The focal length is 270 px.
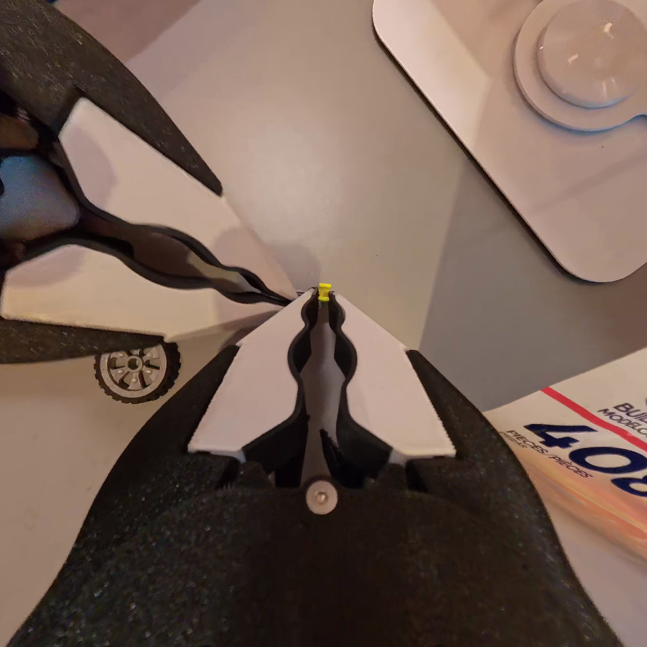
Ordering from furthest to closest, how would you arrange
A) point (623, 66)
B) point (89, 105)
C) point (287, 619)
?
point (623, 66), point (89, 105), point (287, 619)

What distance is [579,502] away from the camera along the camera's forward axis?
119 millimetres

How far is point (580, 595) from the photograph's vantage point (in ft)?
0.142

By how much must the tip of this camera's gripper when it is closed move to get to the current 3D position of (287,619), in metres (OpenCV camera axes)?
(-0.005, 0.056, -0.114)

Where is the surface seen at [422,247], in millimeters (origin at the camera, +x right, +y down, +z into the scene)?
(59, -45, 162)

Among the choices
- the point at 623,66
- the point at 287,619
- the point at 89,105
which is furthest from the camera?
the point at 623,66

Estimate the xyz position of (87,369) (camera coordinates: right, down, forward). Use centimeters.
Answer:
(-14.1, 2.7, 16.2)

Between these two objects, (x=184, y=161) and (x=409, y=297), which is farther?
(x=409, y=297)

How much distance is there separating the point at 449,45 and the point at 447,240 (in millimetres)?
116

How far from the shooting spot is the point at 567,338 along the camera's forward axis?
0.159 metres

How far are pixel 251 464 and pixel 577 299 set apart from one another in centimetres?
19.9

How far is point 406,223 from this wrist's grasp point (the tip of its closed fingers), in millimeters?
68

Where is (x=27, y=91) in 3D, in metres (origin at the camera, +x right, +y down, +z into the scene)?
(-0.071, -0.055, 0.065)

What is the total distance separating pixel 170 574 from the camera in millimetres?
42

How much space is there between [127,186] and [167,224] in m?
0.014

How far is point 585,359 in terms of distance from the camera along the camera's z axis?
0.519 ft

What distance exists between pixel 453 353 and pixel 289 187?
0.458 ft

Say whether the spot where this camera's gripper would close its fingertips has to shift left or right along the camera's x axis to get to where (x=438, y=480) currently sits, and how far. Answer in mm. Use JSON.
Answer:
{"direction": "right", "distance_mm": 24}

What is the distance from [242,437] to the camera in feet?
0.215

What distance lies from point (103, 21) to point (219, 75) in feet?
0.266

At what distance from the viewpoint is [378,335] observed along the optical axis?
102 mm

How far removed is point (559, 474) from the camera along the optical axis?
108mm

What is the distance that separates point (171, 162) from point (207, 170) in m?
0.011

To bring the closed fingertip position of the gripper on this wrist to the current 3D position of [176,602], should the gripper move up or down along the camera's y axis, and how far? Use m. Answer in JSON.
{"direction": "down", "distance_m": 0.055}

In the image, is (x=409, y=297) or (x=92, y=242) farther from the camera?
(x=409, y=297)

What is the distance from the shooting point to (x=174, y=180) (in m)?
0.088

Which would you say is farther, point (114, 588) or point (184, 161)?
point (184, 161)
